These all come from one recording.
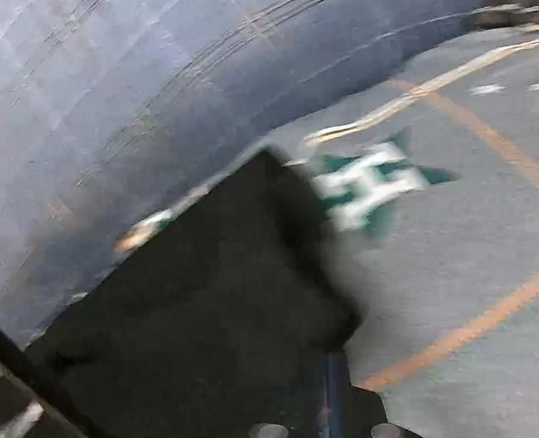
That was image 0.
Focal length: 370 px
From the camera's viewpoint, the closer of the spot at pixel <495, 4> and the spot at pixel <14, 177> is the spot at pixel <495, 4>.
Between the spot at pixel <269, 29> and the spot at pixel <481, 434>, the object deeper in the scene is the spot at pixel <269, 29>.
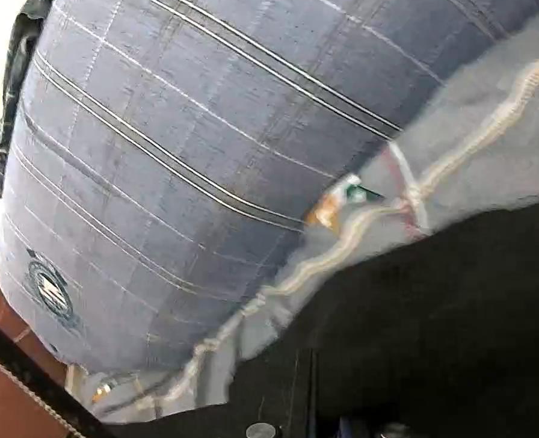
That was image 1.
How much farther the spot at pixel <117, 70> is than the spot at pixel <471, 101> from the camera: 0.114 m.
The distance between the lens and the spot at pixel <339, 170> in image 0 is 0.267 m.
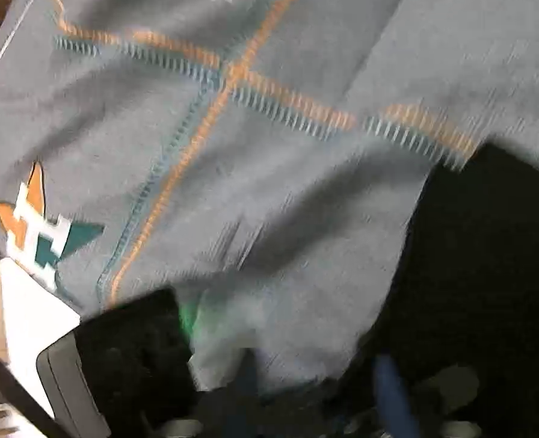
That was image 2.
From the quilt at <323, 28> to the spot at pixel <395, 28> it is 0.041 m.
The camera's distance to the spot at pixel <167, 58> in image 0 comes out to 0.364 m.
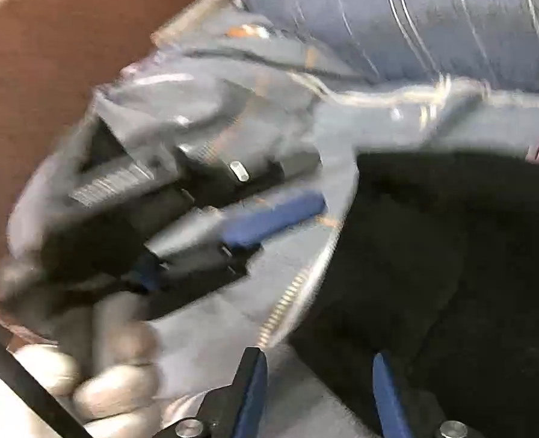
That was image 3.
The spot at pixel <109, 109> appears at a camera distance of 0.445 m.
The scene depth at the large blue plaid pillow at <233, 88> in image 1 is 0.357 m.
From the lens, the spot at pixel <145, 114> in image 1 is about 0.393 m away.
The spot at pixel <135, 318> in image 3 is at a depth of 0.173 m.
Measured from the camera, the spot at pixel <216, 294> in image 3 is 0.308 m away.
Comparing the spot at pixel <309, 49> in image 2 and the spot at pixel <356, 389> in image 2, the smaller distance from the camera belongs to the spot at pixel <356, 389> in image 2.
